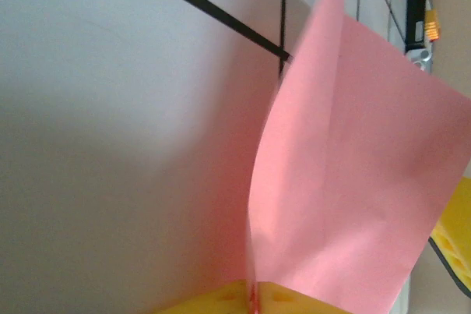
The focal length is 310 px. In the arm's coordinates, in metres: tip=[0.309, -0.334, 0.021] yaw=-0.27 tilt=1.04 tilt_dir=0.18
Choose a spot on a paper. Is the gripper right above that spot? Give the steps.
Paper: at (369, 141)
Where the gripper would land: (221, 287)
Gap right in the picture ≈ 0.060 m
Gap up in the picture ≈ 0.049 m
Picture right, in the arm's axes = (cos(yaw), sin(yaw)) = (cos(-0.27), sin(-0.27)) = (0.964, -0.267)
Picture up, in the arm's axes = (-sin(yaw), cos(yaw)) = (0.267, 0.964)
Move = gap right × picture right + gap up × picture up = 0.060 × (0.964, -0.267) + 0.049 × (0.267, 0.964) = (0.071, 0.031) m
New position = tip + move = (0.309, -0.334) + (0.071, 0.031) = (0.380, -0.303) m
Length of the move = √(0.071² + 0.031²) = 0.077 m
Lined up (within 0.02 m)? 0.077 ≥ 0.02, so no
